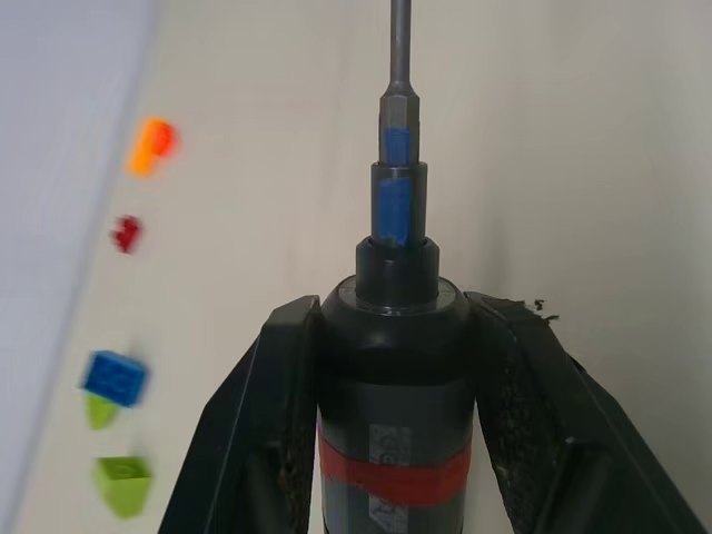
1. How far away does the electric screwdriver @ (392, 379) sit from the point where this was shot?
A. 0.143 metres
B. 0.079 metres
B
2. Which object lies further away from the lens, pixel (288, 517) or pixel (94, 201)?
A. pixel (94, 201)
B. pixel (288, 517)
A
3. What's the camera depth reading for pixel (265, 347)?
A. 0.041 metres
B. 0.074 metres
B
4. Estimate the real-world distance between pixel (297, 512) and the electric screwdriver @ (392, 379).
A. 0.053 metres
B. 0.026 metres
B
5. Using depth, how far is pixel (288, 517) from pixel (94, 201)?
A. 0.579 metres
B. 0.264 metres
A
